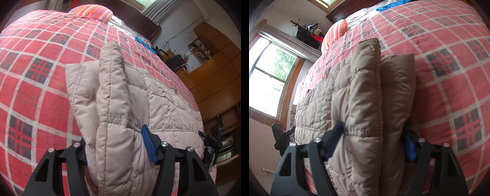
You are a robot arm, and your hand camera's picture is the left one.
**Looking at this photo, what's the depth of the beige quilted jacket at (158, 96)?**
About 6.3 inches.

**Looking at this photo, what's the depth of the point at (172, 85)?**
About 14.0 inches.

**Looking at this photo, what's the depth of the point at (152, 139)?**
About 3.4 inches.

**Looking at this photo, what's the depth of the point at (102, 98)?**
About 3.6 inches.

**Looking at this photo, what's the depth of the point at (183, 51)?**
About 83.4 inches.

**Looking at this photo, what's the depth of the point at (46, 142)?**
About 2.8 inches.

